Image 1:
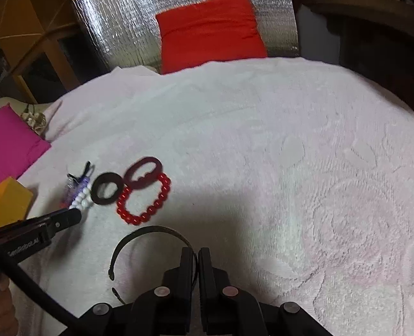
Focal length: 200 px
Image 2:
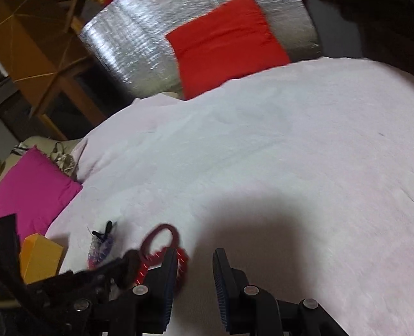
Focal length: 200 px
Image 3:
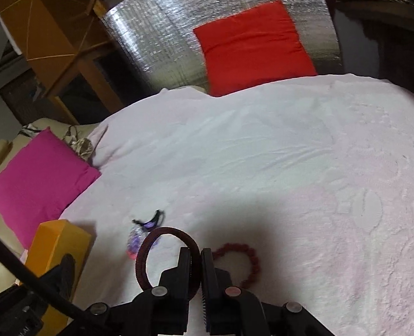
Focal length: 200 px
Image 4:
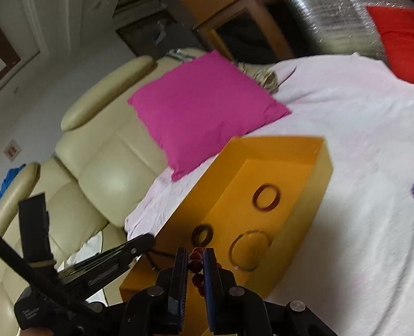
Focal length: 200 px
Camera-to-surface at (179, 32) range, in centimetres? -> roughly 364.0 cm
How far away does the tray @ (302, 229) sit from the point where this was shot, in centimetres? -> roughly 20.9 cm
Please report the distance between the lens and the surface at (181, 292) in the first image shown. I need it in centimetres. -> roughly 6.5 cm
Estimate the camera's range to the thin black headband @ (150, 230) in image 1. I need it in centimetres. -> roughly 16.3 cm
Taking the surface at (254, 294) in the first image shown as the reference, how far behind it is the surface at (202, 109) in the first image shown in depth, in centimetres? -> roughly 19.9 cm
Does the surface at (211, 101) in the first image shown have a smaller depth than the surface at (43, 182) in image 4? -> yes
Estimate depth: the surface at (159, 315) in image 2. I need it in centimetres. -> roughly 6.0 cm
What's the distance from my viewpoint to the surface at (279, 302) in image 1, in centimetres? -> roughly 10.2 cm
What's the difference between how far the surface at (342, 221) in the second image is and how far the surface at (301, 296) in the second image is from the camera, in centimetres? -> roughly 2.5 cm
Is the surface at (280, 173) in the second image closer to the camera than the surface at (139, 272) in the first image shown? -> no
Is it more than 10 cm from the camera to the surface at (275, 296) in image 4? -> yes
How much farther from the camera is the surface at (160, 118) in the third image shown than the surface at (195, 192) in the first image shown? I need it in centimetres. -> 38.8 cm
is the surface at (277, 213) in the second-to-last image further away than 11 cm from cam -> yes
